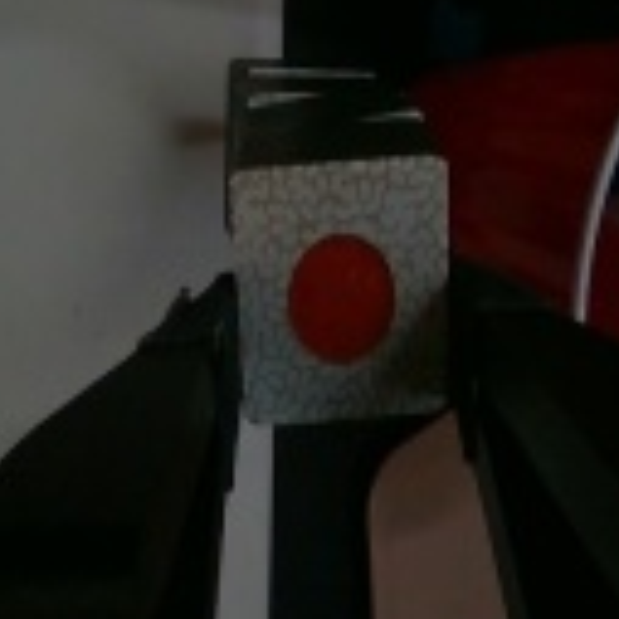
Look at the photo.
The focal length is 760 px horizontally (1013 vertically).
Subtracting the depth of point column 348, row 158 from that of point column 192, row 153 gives 12 cm.
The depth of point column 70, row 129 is 22 cm.
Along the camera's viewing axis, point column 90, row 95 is 22 cm out.
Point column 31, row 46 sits 21 cm from the camera.
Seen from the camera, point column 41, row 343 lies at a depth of 23 cm.
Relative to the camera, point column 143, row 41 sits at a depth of 22 cm.
